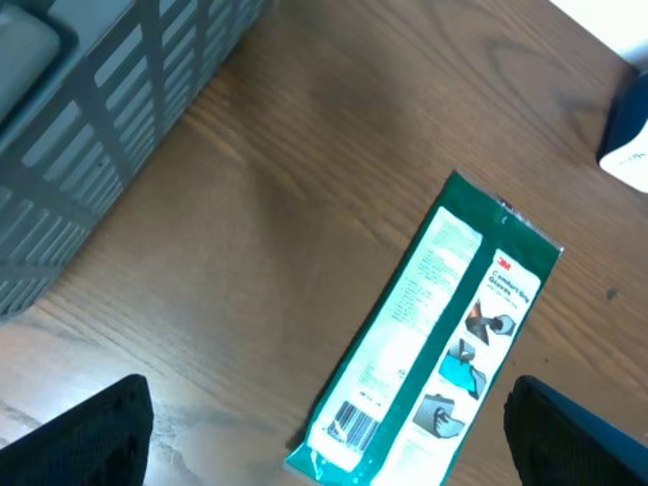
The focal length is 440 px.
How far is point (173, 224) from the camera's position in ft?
1.169

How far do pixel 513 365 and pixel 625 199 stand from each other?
23.6cm

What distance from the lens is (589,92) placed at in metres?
0.488

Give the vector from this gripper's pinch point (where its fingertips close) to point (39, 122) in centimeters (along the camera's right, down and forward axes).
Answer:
(-8.6, -7.0, 3.7)

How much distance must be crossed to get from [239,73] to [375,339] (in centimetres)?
26.0

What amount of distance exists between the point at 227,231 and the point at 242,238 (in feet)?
0.044

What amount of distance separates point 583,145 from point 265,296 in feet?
1.262

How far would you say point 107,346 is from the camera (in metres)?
0.334

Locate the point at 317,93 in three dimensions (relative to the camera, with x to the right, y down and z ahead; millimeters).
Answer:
(-6, -137, 402)

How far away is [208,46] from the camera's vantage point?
0.262 meters

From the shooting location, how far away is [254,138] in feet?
1.253

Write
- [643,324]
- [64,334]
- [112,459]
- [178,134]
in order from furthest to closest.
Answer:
[643,324] > [178,134] > [64,334] > [112,459]

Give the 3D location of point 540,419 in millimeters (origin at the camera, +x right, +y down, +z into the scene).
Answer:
(40, 33, 80)

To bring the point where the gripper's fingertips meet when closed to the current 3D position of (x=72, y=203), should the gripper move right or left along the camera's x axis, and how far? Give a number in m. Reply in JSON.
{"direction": "left", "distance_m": 0.123}

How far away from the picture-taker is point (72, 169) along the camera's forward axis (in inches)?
7.23

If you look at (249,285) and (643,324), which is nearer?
(249,285)

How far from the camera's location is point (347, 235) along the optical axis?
0.394m

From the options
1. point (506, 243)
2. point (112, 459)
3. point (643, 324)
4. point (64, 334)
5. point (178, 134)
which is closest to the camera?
point (112, 459)

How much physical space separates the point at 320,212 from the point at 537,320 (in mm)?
246

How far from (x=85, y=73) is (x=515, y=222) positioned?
401mm

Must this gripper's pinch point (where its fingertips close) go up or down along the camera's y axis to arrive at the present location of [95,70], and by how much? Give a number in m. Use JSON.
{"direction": "up", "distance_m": 0.090}

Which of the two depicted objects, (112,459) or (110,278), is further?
(110,278)

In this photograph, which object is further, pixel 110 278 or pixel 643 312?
pixel 643 312

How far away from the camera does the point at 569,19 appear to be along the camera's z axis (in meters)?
0.492

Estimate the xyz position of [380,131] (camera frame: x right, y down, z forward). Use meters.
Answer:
(0.053, -0.105, 0.414)

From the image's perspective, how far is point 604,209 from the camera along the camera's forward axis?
0.474m

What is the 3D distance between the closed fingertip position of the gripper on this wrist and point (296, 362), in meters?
0.283
